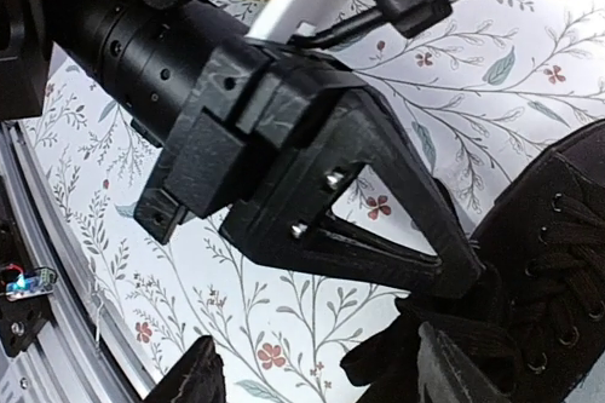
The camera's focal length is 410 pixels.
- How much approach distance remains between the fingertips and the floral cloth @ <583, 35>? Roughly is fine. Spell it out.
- Eighteen centimetres.
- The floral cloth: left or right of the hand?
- Right.
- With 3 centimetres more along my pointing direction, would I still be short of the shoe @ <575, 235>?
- Yes.
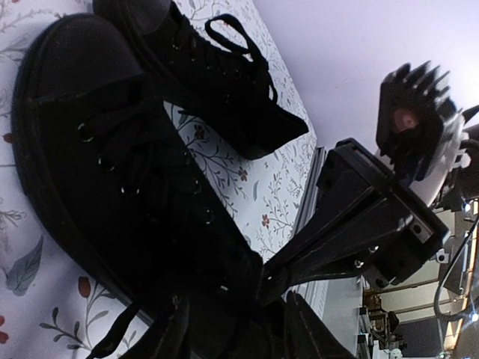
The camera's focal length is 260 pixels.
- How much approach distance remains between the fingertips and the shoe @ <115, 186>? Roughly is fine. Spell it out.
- Three centimetres.
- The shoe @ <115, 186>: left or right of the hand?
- Left.
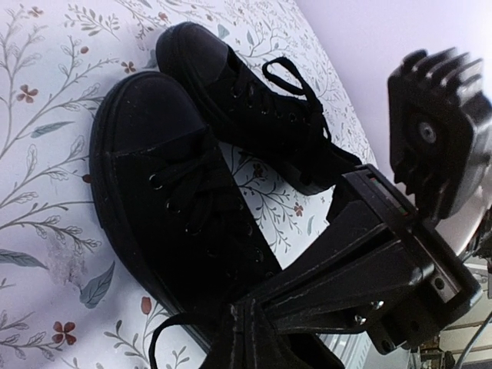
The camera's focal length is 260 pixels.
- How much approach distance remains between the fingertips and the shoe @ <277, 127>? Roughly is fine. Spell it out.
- Sixteen centimetres.
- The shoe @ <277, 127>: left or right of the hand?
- Right.
